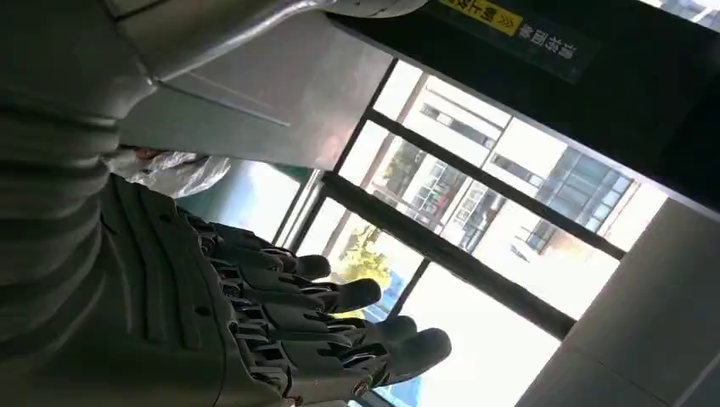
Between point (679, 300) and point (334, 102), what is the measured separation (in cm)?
212.5

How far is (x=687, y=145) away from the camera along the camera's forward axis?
339 millimetres

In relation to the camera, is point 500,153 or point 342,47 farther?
point 500,153

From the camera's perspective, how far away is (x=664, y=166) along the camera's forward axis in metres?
0.345

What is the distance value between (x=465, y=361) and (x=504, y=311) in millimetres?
442

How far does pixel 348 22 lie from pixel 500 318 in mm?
2417

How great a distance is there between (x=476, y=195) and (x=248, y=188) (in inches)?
82.09

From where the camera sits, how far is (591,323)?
6.520 ft

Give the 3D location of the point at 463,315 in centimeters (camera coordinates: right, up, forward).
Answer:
(69.3, -75.0, 250.3)

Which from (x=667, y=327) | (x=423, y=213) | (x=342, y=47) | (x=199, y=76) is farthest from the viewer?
(x=423, y=213)

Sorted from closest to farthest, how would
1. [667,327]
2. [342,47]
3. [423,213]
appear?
1. [342,47]
2. [667,327]
3. [423,213]

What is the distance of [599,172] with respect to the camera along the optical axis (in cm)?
232.7

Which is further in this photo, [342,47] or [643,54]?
[342,47]

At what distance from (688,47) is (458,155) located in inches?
88.68

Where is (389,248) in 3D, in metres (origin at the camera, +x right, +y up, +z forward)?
(0.197, -0.298, 2.627)

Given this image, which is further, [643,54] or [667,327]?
[667,327]

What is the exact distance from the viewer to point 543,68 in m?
0.368

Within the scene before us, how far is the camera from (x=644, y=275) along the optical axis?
1878 mm

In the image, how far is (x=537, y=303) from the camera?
2341mm

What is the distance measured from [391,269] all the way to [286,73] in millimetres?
2290

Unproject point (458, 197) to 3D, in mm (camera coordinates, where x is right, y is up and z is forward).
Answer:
(665, 58, 2536)

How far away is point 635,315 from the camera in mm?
1897

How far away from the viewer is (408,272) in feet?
8.501
